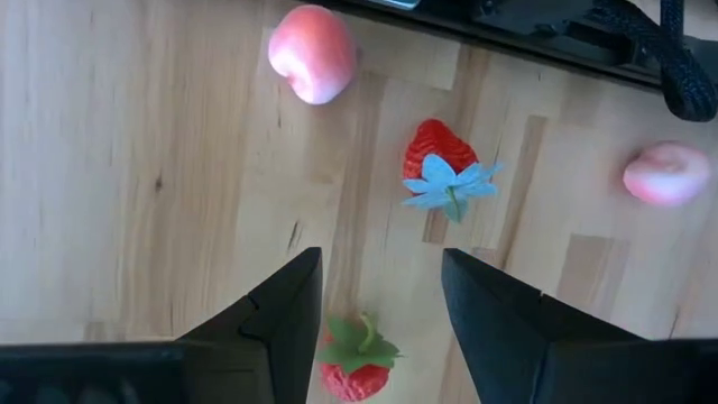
range to the pink peach at (312,67) (centimetres) ... 13.4
the green-leafed strawberry at (359,365) to the pale-leafed strawberry at (442,157) straight line (centimetres) ... 9.5
the pink peach at (312,67) ↔ pixel (422,19) distance (centimetres) ... 5.3
the pale-leafed strawberry at (442,157) vs pixel (203,306) closest ... pale-leafed strawberry at (442,157)
